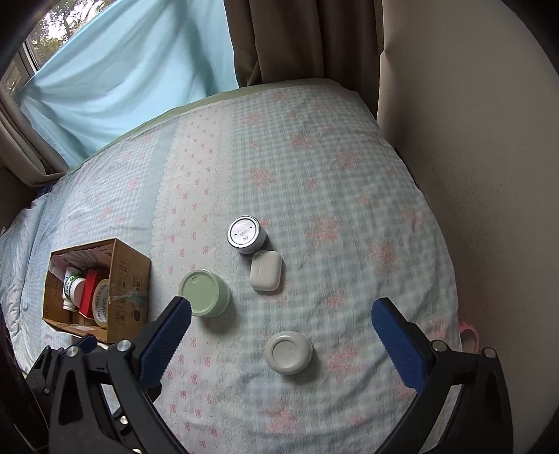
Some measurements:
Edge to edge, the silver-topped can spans 50 mm.
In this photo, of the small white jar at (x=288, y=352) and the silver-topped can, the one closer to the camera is the small white jar.
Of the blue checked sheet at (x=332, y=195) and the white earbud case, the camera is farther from the blue checked sheet.
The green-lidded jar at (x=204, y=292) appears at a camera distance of 276 mm.
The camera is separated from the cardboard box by 286 mm.
